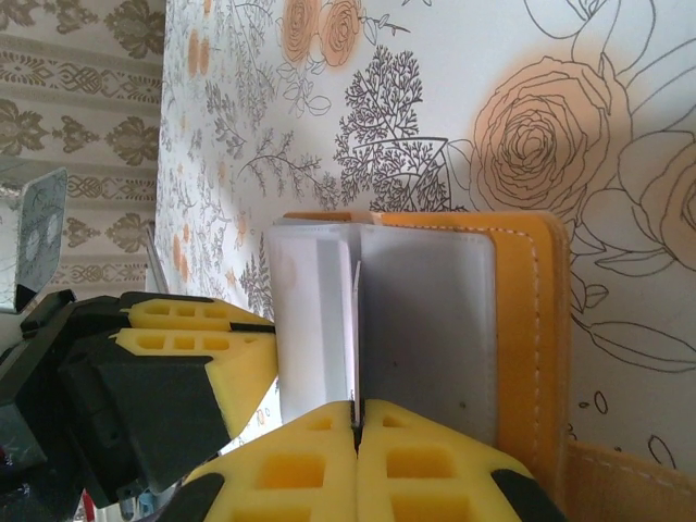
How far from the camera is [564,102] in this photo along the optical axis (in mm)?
93

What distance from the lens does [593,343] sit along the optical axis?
0.297ft

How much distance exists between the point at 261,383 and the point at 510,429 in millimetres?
110

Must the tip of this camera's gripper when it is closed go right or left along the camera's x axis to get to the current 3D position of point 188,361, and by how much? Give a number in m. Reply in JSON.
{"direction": "left", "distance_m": 0.058}

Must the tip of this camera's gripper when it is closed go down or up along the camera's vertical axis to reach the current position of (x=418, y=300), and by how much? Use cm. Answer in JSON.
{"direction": "up", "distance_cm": 2.6}

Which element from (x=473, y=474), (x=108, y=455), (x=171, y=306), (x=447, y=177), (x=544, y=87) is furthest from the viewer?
(x=171, y=306)

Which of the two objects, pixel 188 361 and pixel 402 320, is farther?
pixel 188 361

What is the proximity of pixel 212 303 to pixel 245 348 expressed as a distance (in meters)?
0.042

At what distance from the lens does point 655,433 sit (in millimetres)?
81

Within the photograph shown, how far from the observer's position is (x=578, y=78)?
9.1 cm

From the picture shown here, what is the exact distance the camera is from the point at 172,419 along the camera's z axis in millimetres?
146

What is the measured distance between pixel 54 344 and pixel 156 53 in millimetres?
506

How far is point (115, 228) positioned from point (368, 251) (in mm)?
617

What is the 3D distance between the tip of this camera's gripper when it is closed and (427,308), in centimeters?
3.0

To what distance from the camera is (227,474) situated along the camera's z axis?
0.204ft

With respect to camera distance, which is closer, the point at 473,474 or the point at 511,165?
the point at 473,474

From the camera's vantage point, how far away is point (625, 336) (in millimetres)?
85

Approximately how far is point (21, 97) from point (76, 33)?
10.0 centimetres

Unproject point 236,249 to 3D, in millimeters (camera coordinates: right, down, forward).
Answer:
(-78, -8, 290)

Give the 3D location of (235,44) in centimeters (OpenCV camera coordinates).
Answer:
(-7.5, -14.1, 27.4)

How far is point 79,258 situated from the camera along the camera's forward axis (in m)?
0.623

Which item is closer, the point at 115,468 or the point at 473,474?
the point at 473,474

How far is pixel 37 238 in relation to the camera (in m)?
0.132

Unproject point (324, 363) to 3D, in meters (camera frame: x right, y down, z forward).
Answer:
(-0.009, 0.035, 0.144)

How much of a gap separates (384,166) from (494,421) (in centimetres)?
9.2

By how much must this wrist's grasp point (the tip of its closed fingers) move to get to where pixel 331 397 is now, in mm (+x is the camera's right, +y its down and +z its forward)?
(-8, 10, 48)

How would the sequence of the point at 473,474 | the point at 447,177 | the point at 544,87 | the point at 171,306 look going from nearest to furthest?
the point at 473,474, the point at 544,87, the point at 447,177, the point at 171,306
